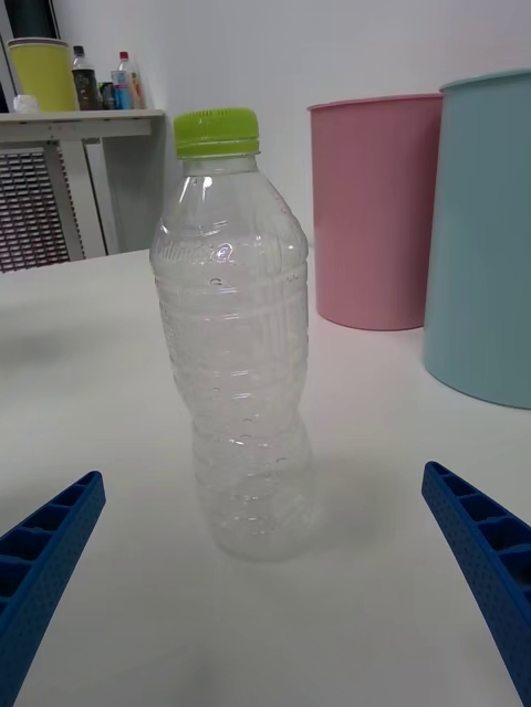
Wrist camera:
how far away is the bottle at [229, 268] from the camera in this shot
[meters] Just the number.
0.152

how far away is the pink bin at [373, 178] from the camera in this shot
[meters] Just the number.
0.401

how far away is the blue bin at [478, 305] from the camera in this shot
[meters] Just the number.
0.312

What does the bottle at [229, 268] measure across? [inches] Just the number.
2.3

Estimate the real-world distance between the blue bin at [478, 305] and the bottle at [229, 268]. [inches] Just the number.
9.1

